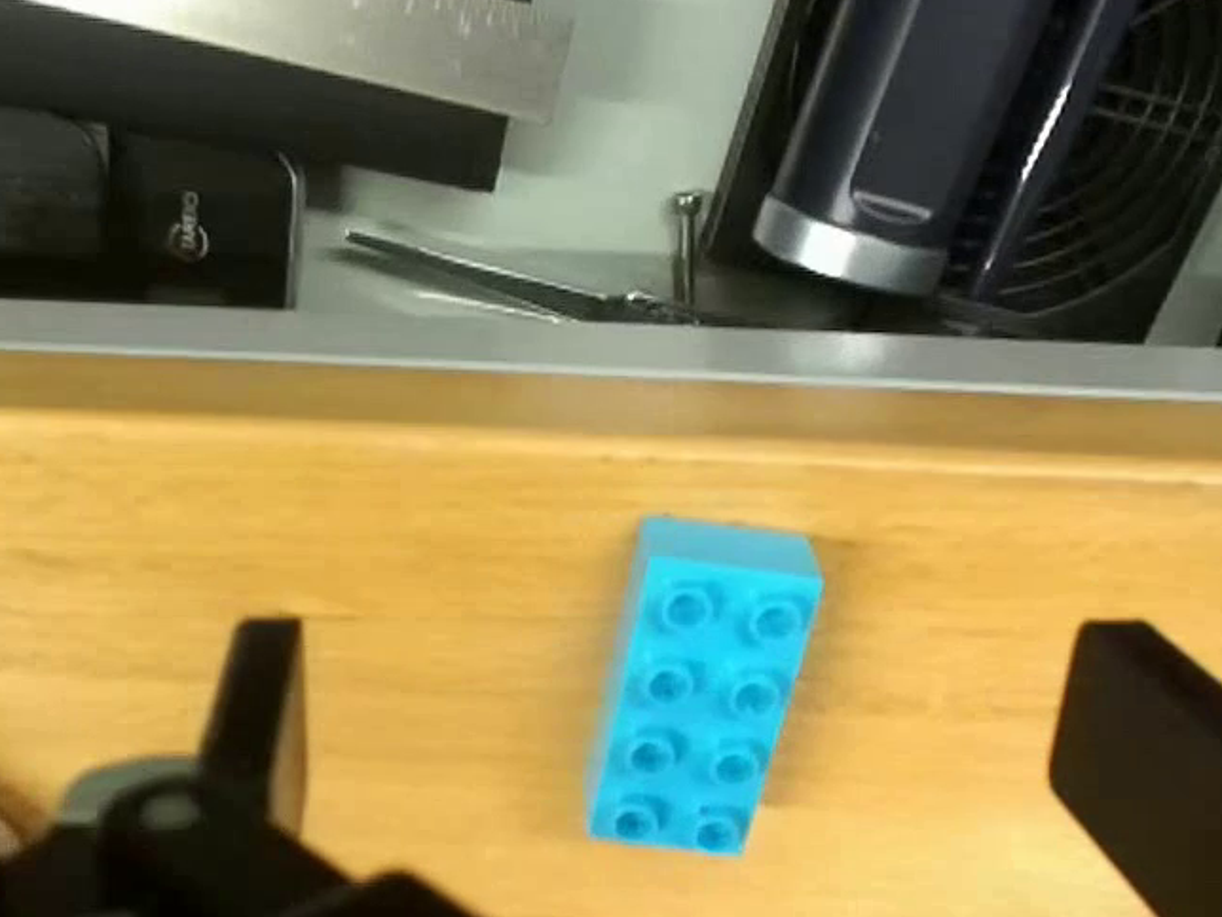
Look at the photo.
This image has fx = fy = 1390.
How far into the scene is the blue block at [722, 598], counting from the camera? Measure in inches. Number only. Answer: 9.8
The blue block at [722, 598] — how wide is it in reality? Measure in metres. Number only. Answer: 0.033
